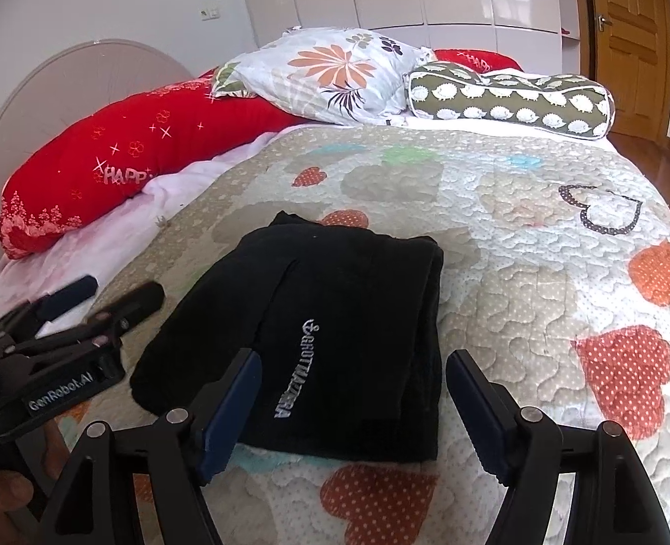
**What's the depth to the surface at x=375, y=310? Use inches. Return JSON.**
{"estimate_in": 7.0}

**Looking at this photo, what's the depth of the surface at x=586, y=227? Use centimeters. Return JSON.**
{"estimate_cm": 23.0}

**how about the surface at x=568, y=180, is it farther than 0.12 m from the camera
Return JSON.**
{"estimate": true}

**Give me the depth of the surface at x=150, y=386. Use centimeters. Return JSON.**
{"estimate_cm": 17.0}

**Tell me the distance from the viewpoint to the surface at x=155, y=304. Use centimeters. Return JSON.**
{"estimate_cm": 15.5}

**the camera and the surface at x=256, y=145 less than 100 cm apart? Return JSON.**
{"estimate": true}

